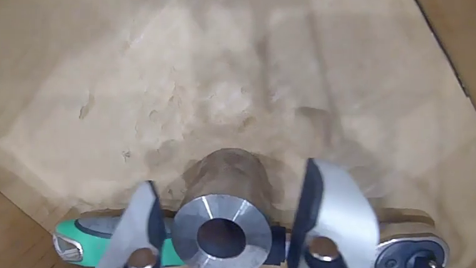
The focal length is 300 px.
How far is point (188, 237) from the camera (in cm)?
10.7
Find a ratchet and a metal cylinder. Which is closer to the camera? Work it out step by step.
Ratchet: at (410, 263), depth ≈ 15.0 cm
Metal cylinder: at (222, 240), depth ≈ 10.9 cm
Depths: 10.9 < 15.0
Answer: metal cylinder
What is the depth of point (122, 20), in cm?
13.3
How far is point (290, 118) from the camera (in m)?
0.144
